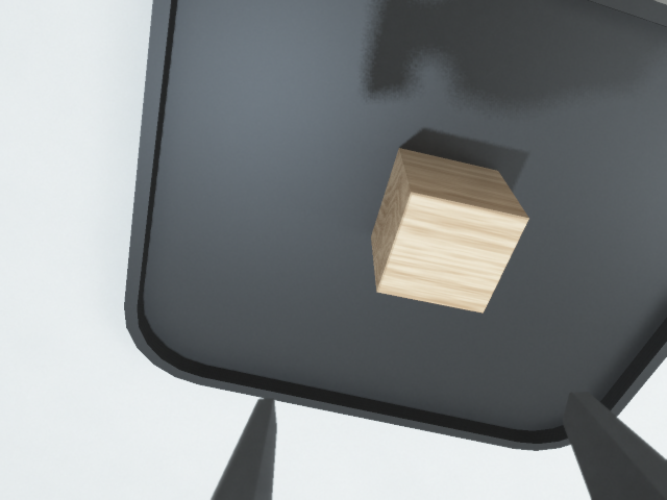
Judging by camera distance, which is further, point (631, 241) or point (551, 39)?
point (631, 241)

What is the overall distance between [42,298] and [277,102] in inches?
6.96

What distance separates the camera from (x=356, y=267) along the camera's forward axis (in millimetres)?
277

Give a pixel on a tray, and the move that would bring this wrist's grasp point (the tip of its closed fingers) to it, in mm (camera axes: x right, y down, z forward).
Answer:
[311,175], offset (-30, -70, 135)

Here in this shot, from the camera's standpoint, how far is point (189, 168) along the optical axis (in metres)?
0.248

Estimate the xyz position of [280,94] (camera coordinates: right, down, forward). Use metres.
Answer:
(-0.023, -0.068, 0.230)

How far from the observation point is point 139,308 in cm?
28.4

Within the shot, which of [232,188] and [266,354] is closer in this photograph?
[232,188]

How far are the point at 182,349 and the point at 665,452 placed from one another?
12.86 inches

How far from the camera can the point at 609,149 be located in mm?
242

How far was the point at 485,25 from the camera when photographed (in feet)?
0.704

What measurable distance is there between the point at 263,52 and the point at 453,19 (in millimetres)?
79

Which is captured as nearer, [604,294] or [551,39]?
[551,39]

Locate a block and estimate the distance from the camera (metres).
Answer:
(444,231), 0.209 metres

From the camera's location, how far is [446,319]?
29.4 centimetres

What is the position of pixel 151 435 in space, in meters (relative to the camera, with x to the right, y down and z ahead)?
(-0.122, 0.125, 0.352)

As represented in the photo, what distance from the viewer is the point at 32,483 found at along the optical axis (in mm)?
381

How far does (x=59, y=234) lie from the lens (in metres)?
0.272

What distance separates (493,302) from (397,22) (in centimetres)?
15.5
